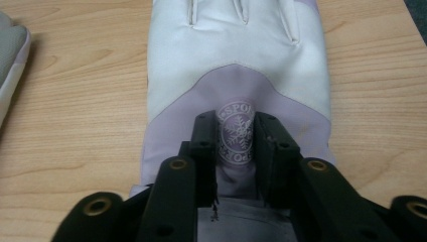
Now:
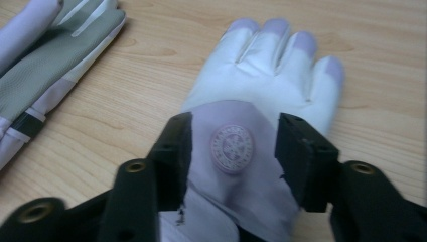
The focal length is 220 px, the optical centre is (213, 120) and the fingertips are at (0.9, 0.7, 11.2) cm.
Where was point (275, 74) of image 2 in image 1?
[245, 22]
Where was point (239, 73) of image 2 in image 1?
[201, 35]
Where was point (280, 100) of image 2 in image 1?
[266, 49]
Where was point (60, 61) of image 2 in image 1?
out of view
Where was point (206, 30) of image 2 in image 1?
[137, 12]
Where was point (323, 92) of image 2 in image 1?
[303, 24]
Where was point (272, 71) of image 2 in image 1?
[240, 19]
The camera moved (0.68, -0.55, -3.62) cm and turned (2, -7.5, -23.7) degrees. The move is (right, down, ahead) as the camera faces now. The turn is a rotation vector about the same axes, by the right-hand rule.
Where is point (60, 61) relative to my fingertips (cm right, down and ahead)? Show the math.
Match in image 1: out of view, so can't triangulate
Depth by eye ≈ 20.2 cm
Right of the camera ≈ -14.2 cm
Down from the camera ≈ -5.6 cm
Offset = (right, down, depth) − fingertips = (-14.2, -5.6, 20.2) − (0.9, 0.7, 11.2) = (-15.1, -6.3, 9.0) cm
Between the fingers? no
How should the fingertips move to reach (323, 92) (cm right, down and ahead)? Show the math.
Match in image 1: (303, 24)
Lens distortion: small
With the camera's turn undone = (303, 24) rotated by (-2, 7.5, 23.7) degrees = (369, 79)
Disparity in x = 369 − 323 = 46 px
Pixels from centre = 369 − 213 = 156 px
Depth = (focal length × move right − pixels from centre × move ahead) / disparity = (220 × 0.68 − 156 × (-3.62)) / 46 = (149.6 − (-564.72)) / 46 = 714.32 / 46 = 15.5 cm
Right of the camera ≈ 7.9 cm
Down from the camera ≈ -2.0 cm
Offset = (right, down, depth) − fingertips = (7.9, -2.0, 15.5) − (0.9, 0.7, 11.2) = (7.0, -2.7, 4.3) cm
Between the fingers? no
